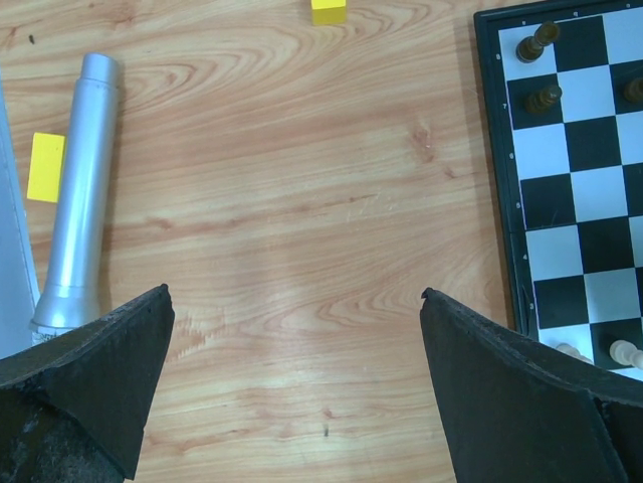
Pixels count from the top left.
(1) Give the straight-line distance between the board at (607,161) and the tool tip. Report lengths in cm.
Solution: 27.6 centimeters
